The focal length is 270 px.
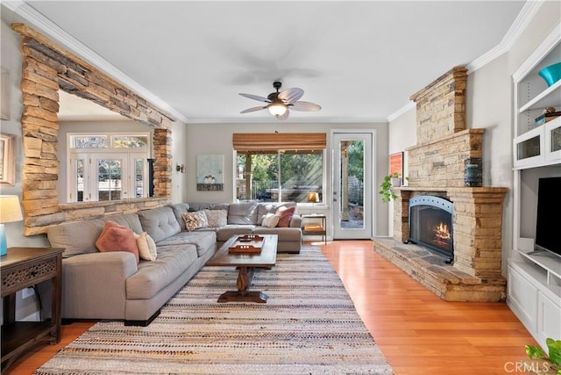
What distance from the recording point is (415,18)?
230 centimetres

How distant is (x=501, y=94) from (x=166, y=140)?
16.0ft

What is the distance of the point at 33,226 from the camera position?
2303mm

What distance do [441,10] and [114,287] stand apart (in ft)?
11.8

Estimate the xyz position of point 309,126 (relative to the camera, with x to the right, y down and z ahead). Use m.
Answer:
(0.64, -1.32, 5.91)

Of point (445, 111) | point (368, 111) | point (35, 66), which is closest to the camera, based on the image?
point (35, 66)

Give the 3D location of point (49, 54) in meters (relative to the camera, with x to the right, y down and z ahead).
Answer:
(-2.10, -1.21, 2.46)

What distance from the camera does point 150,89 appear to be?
401 centimetres

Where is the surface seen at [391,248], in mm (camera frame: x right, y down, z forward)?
(1688, 934, 4109)

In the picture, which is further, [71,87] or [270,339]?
[71,87]

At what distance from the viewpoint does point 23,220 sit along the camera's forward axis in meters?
2.24

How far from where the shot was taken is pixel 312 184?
20.0 ft

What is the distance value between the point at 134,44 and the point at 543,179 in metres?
3.96

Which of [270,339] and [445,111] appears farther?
[445,111]

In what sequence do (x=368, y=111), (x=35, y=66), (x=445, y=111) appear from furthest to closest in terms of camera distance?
(x=368, y=111) > (x=445, y=111) > (x=35, y=66)

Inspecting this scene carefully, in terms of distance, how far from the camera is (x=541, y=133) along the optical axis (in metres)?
2.12

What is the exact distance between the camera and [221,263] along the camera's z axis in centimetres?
270

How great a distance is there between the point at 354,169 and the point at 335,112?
4.40ft

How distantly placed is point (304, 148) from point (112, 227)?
4.09 m

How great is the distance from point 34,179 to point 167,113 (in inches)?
118

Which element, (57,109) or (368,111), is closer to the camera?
(57,109)

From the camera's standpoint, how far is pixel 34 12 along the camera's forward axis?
7.36ft

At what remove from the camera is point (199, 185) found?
5.97 meters
